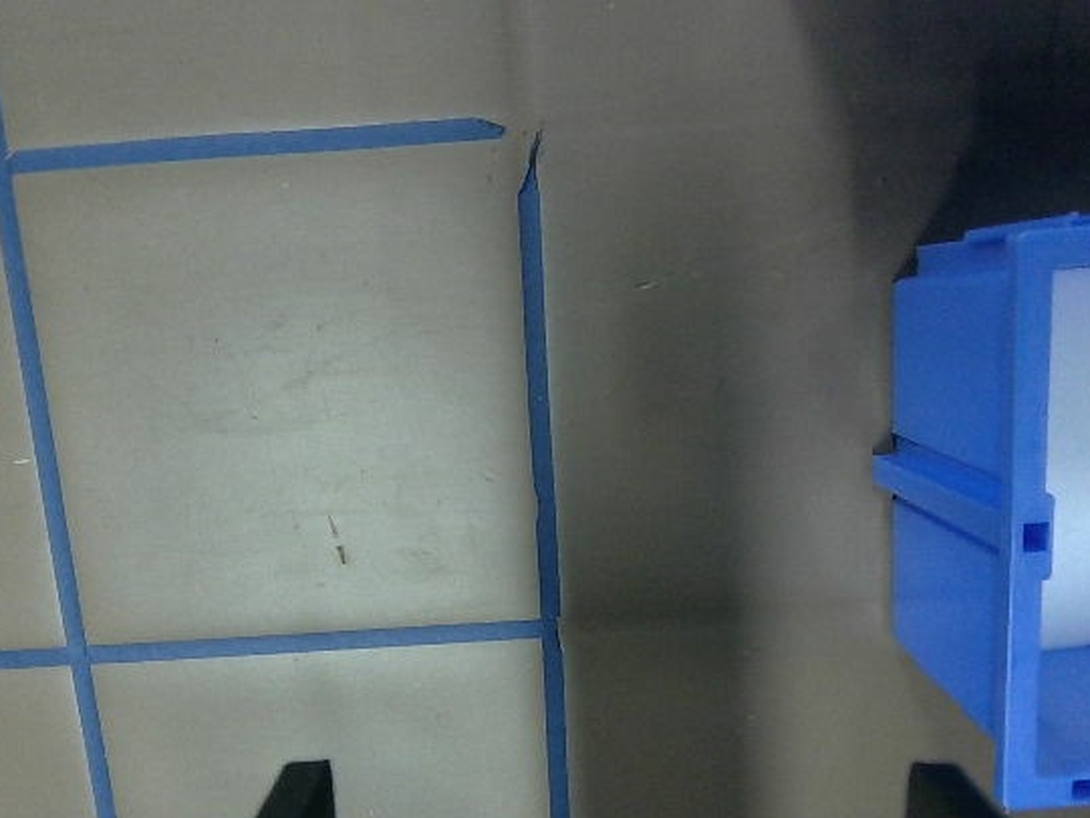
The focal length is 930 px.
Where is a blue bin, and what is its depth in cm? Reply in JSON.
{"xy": [1070, 716], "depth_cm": 38.9}
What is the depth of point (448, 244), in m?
0.428
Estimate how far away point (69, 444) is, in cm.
44.6
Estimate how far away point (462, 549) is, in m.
0.454
